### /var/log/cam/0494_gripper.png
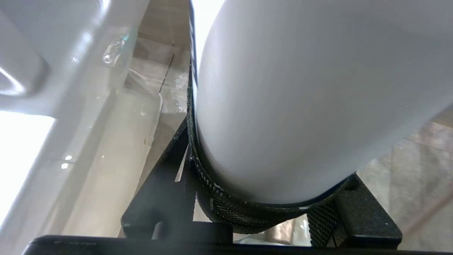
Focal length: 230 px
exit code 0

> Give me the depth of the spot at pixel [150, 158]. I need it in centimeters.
about 59.2 cm
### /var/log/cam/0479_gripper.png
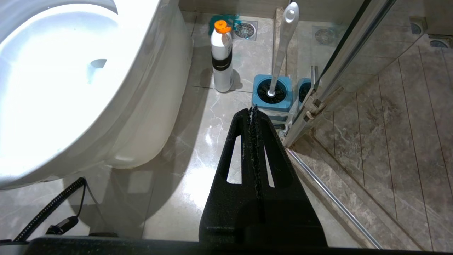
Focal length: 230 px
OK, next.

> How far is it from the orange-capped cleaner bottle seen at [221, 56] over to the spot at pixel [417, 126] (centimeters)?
about 65.5 cm
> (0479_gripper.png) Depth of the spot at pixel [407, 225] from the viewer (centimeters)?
about 60.5 cm
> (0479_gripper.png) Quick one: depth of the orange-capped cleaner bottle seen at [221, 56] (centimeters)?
about 64.2 cm
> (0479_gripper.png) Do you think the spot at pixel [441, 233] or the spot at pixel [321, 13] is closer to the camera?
the spot at pixel [441, 233]
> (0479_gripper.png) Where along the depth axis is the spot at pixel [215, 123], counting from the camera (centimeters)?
about 75.7 cm
